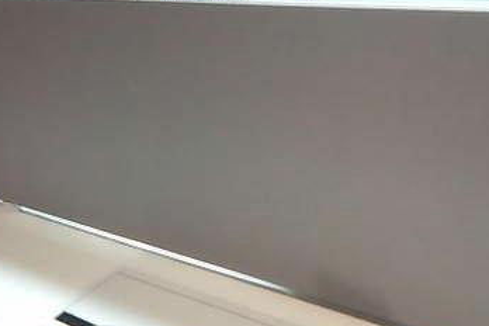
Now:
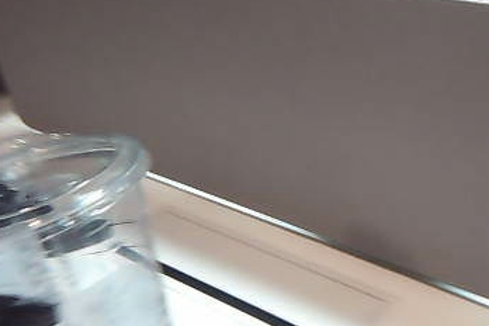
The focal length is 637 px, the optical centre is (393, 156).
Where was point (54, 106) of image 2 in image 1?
[0, 167]
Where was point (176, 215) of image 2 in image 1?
[130, 277]
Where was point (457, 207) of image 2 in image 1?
[429, 243]
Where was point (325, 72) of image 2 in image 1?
[270, 102]
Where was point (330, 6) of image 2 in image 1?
[268, 27]
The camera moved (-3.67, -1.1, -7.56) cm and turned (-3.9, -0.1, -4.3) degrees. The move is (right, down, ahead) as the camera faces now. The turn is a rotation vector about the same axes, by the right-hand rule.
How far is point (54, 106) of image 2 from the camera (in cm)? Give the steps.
Match in image 1: (0, 167)
Lens distortion: small
Without the rotation = (0, 167) rotated by (3.9, 0.1, 4.3) degrees = (2, 94)
Parallax in x = 2 - 54 = -52 px
Pixels from centre = 2 - 393 = -391 px
Depth = (focal length × move right - pixels from centre × move ahead) / parallax = (637 × (-3.67) - (-391) × (-7.56)) / (-52) = (-2337.79 - 2955.96) / (-52) = -5293.75 / (-52) = 101.8 cm
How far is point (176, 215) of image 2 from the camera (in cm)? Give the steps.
Match in image 1: (130, 277)
Lens distortion: small
Without the rotation = (130, 277) rotated by (3.9, 0.1, 4.3) degrees = (127, 213)
Parallax in x = 127 - 176 = -49 px
Pixels from centre = 127 - 393 = -266 px
Depth = (focal length × move right - pixels from centre × move ahead) / parallax = (637 × (-3.67) - (-266) × (-7.56)) / (-49) = (-2337.79 - 2010.96) / (-49) = -4348.75 / (-49) = 88.8 cm
